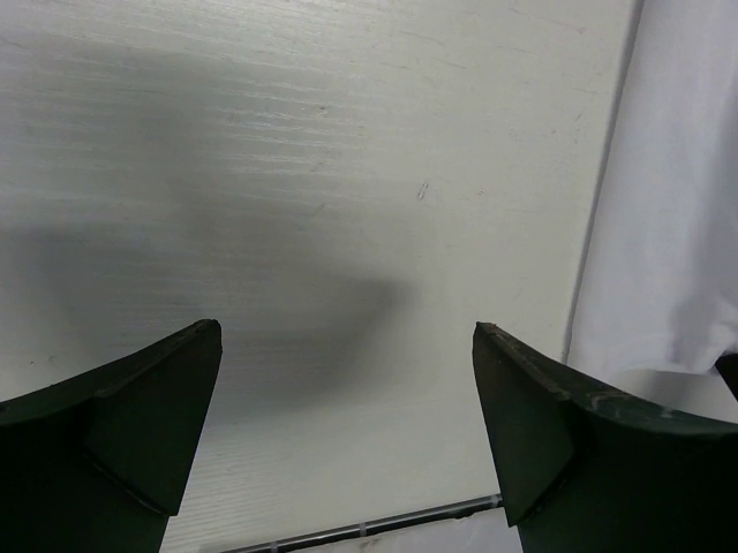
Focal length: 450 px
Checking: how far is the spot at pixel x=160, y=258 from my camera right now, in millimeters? 149mm
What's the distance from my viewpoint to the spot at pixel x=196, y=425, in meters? 0.130m
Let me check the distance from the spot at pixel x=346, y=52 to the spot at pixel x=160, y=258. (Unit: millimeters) 89mm
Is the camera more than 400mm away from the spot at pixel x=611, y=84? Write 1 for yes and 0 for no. 0
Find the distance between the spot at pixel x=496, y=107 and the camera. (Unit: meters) 0.162m
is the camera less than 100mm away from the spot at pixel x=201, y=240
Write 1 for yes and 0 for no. 0
